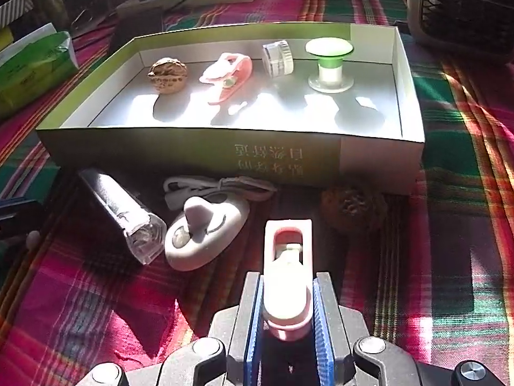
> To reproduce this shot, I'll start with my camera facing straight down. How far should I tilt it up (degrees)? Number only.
42
